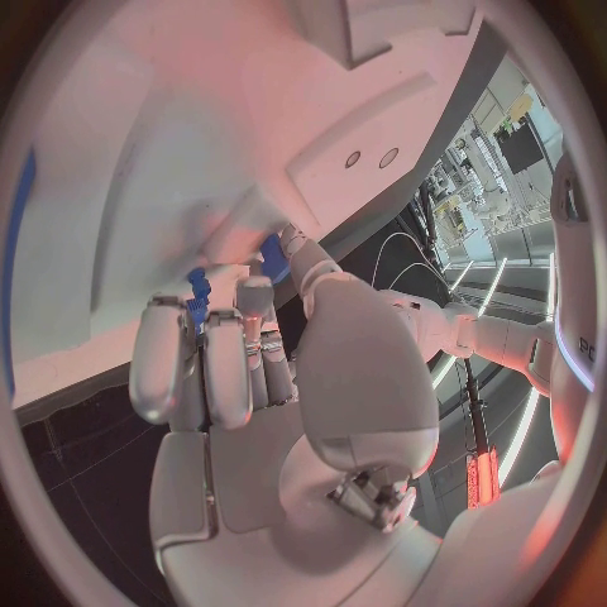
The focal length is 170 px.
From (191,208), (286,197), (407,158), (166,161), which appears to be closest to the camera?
(166,161)

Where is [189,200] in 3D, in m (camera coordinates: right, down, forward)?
(-0.048, -0.036, 0.061)

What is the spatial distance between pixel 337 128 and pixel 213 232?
0.08 metres

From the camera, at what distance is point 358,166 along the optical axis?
10.6cm

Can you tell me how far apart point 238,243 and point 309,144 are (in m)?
0.07

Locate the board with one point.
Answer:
(141, 166)

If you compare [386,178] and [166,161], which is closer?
[166,161]

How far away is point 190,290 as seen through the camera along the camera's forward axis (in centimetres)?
12.7

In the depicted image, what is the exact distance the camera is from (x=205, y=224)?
0.08 metres

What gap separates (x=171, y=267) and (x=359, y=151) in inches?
5.25

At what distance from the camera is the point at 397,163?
0.14 m

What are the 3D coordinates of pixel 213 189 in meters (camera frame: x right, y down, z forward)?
(-0.038, -0.042, 0.065)

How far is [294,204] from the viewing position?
0.389 feet

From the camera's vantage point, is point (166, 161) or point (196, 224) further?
point (196, 224)

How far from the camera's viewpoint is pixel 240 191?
0.08 meters

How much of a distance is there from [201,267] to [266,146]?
0.08m

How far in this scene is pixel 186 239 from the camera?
3.13 inches

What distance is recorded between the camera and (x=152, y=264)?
73 millimetres
